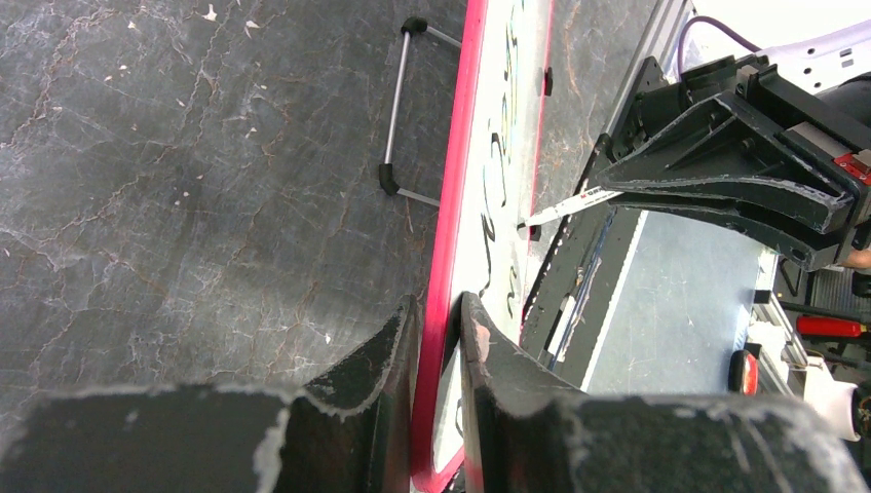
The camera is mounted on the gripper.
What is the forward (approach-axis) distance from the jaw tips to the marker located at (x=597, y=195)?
12.5 centimetres forward.
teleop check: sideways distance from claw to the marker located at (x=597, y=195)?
10.2 centimetres to the right to line up with the marker located at (x=597, y=195).
